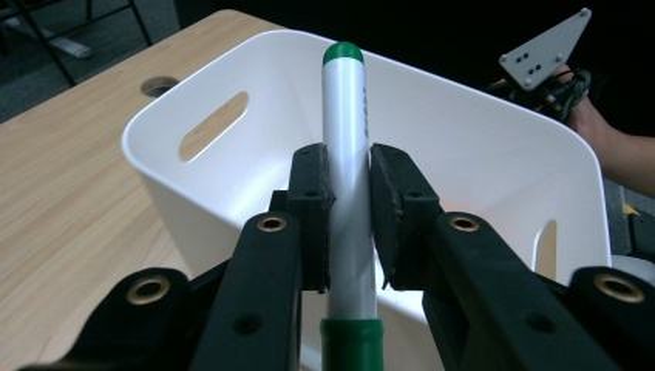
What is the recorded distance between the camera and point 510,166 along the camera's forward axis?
0.849 ft

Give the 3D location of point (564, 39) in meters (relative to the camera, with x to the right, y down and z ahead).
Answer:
(0.220, -0.136, 0.309)

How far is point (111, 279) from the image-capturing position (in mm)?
276

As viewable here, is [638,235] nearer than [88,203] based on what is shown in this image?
No

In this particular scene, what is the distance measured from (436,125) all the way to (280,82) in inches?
5.53

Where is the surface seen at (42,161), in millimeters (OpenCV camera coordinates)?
(-297, -25, 346)

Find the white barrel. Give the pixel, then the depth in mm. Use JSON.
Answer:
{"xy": [346, 155], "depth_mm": 109}

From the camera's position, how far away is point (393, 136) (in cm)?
29.8

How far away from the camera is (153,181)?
0.544 ft

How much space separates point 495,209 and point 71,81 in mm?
1722

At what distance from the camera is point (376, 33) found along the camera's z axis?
2.492 feet

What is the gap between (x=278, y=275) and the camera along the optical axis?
0.062 meters

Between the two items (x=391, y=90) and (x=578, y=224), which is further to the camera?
(x=391, y=90)

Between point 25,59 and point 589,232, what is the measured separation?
211.4 centimetres

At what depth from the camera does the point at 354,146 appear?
110mm

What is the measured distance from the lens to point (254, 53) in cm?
26.5

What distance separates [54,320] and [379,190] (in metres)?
0.288

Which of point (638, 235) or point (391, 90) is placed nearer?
point (391, 90)
